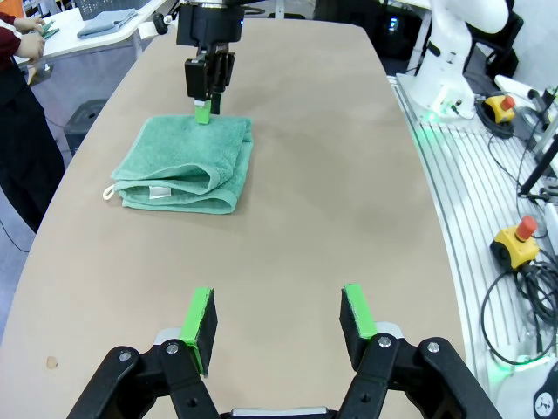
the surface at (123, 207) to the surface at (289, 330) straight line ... 11in
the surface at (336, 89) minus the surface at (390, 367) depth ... 20in
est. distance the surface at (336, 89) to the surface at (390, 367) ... 23in
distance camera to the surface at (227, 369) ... 12in
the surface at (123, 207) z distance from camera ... 16in
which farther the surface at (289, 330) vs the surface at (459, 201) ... the surface at (459, 201)
